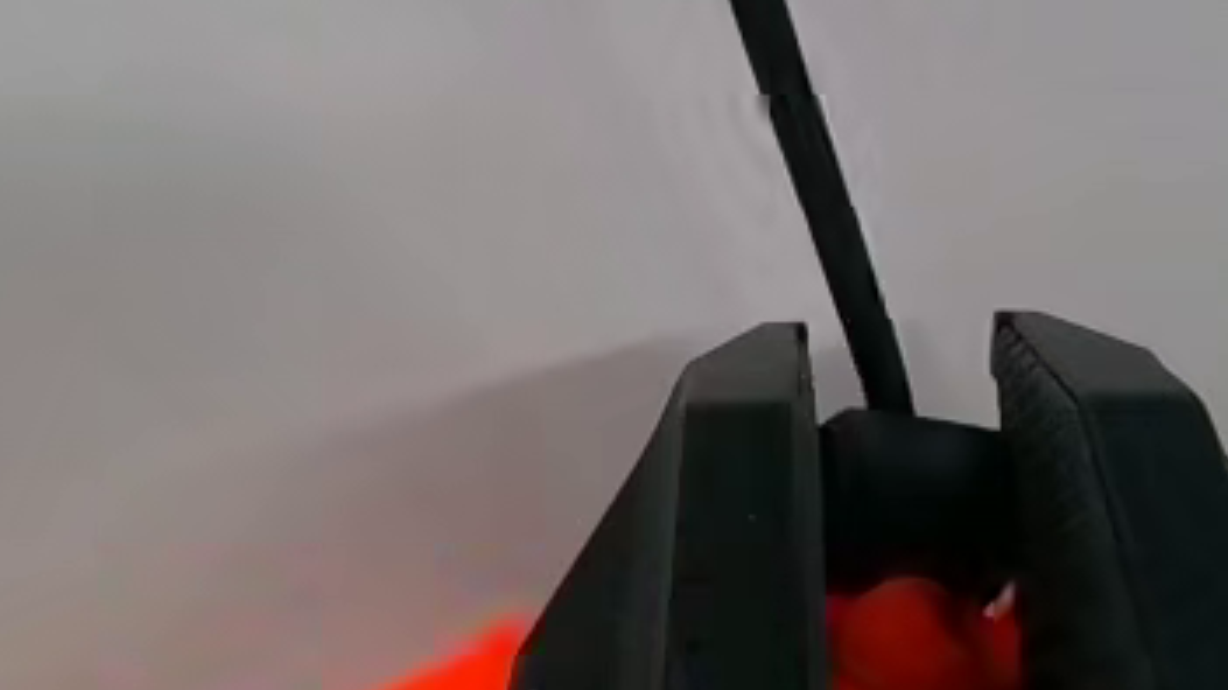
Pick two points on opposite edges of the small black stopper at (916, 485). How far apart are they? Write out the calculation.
Actual size ≈ 1.0 cm
Endpoints: (916, 418), (916, 576)
Apparent size = 576 - 418 = 158 px
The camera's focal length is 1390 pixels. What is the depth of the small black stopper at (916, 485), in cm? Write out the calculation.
Distance = focal length · actual size / apparent size = 1390 · 1.0 / 158 = 8.8 cm
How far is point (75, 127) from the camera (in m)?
0.112
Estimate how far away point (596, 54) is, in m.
0.115
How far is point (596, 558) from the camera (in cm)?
7.3
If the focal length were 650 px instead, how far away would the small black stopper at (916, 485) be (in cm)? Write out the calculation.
Distance = focal length · actual size / apparent size = 650 · 1.0 / 158 = 4.1 cm
